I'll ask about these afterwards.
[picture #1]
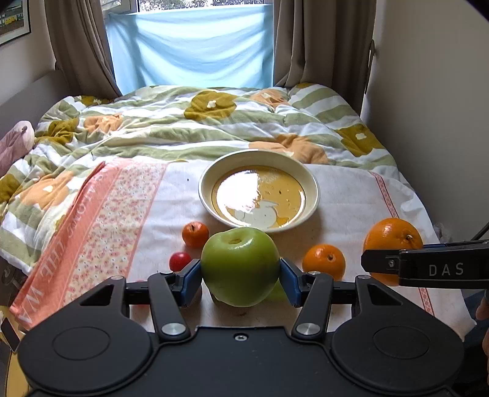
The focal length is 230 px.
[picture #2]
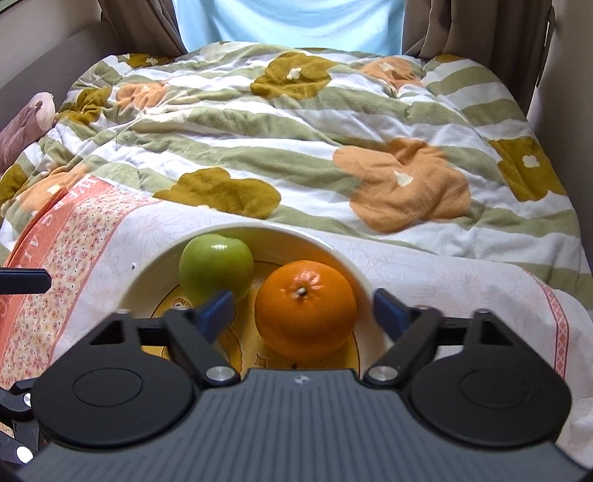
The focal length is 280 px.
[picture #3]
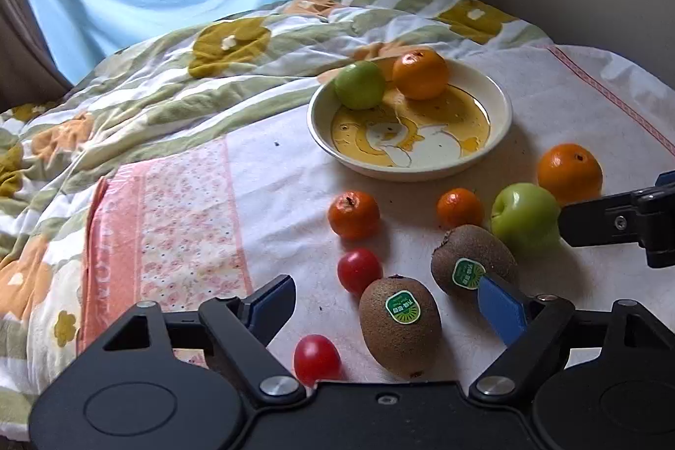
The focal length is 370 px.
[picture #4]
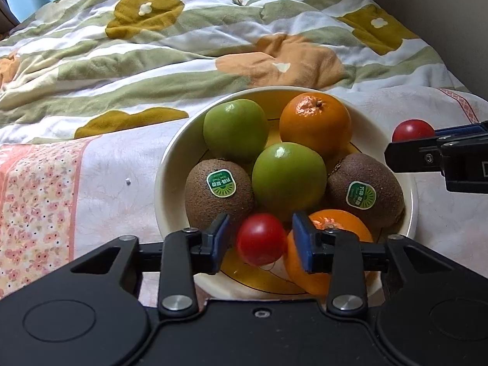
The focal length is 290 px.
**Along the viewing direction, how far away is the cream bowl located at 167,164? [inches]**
About 8.5 inches

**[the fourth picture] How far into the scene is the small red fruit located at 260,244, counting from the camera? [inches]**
About 5.9 inches

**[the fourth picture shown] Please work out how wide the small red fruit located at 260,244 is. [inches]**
About 1.1 inches

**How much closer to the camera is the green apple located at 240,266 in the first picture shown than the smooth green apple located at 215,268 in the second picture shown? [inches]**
1.8 inches

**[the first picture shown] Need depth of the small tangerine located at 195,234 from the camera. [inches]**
About 12.4 inches

